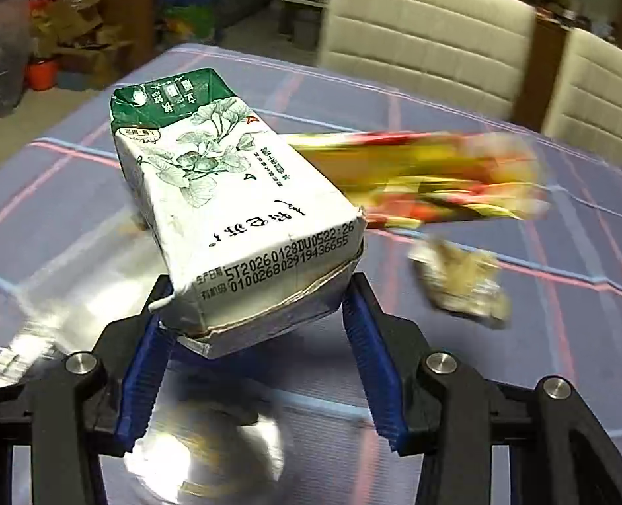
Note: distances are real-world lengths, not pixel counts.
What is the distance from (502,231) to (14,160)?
49.5cm

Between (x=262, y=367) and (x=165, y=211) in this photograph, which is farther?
(x=262, y=367)

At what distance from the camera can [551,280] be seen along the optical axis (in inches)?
13.48

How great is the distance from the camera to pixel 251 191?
0.108 metres

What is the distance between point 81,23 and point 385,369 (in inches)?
95.71

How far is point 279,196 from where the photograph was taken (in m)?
0.106

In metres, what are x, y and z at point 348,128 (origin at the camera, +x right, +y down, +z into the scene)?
(0.047, -0.148, 0.475)

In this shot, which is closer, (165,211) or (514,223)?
(165,211)

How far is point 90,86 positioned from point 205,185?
95.84 inches

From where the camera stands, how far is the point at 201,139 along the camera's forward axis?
126 millimetres

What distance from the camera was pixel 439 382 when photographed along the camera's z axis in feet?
0.243

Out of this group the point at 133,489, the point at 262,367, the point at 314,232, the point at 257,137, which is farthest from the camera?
the point at 262,367

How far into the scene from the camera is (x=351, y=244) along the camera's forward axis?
0.106 metres

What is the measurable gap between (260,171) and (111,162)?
29.4 cm

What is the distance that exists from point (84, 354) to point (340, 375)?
0.190 metres

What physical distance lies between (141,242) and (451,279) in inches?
8.44

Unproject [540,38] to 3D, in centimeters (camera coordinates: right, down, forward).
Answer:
(117.8, -98.5, 157.9)

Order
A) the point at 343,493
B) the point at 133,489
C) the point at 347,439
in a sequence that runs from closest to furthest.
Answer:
the point at 133,489 → the point at 343,493 → the point at 347,439

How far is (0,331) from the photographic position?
202 mm

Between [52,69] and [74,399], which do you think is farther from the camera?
[52,69]

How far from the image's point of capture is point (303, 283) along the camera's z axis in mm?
105

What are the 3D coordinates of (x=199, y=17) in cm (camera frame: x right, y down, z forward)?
(-71.3, -154.5, 230.3)

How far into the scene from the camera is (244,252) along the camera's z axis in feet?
0.299
